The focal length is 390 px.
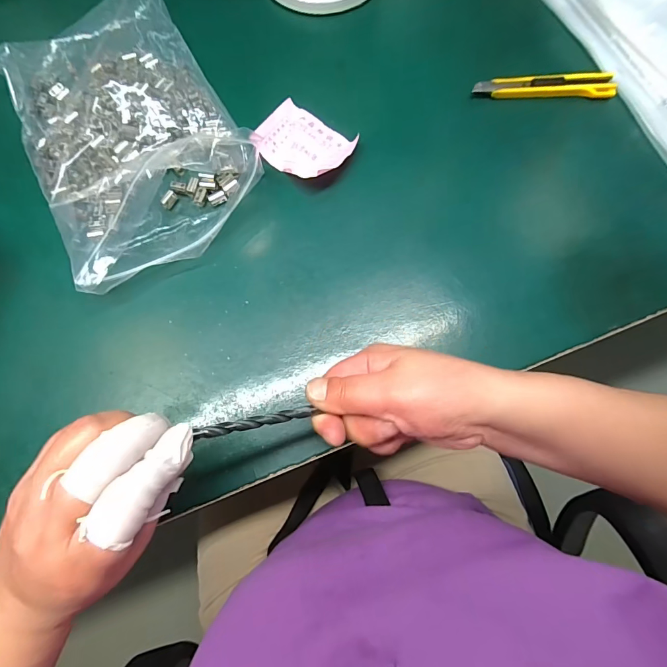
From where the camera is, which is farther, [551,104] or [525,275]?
[551,104]

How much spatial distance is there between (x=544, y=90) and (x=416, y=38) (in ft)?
0.440

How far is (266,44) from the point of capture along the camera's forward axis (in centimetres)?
38.4

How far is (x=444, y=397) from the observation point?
8.19 inches

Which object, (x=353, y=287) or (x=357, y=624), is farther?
(x=353, y=287)

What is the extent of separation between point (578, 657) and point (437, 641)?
0.062 meters

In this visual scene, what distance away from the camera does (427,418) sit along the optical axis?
21.0 centimetres

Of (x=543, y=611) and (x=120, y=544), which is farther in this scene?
(x=543, y=611)

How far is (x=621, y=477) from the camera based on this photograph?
228mm

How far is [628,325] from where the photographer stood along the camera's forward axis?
1.032 feet

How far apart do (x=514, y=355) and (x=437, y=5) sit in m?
0.364

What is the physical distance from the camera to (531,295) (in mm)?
320

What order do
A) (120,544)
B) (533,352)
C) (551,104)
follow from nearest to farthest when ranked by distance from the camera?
(120,544) < (533,352) < (551,104)

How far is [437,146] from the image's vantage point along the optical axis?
35.7 cm

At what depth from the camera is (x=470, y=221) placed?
33.3cm

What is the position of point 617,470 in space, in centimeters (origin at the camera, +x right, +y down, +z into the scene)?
(15.9, 7.7, 22.5)

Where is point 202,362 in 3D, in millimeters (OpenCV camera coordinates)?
(-104, 23, 302)

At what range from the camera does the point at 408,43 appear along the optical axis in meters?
0.379

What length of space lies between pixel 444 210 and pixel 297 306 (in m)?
0.154

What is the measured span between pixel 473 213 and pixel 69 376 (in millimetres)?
359

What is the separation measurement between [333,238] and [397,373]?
0.522 ft

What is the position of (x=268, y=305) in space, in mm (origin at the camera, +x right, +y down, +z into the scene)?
(-55, -24, 316)

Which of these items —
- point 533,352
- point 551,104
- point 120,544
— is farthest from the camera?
point 551,104
